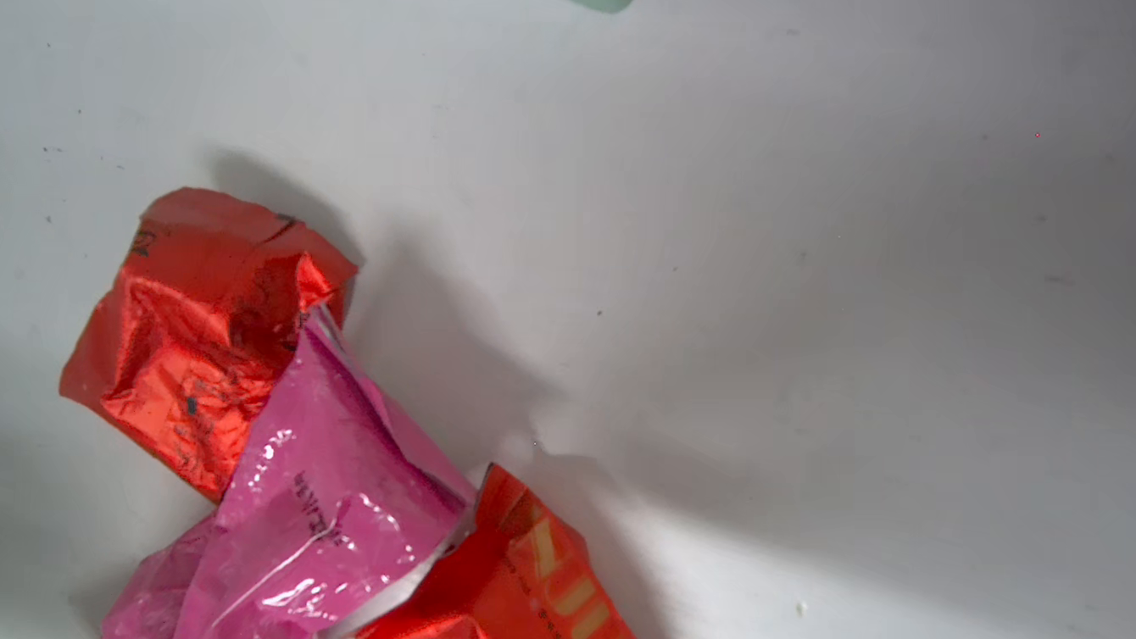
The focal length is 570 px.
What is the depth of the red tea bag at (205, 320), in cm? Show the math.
True size: about 6.6 cm
Edges: (127, 433), (279, 215)
Size in pixels = sqrt((279 - 127)^2 + (433 - 215)^2) = 266 px
Depth = focal length * true size / size in pixels = 570 * 6.6 / 266 = 14.1 cm
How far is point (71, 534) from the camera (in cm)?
18.6
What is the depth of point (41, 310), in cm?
17.7
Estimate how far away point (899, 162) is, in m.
0.118
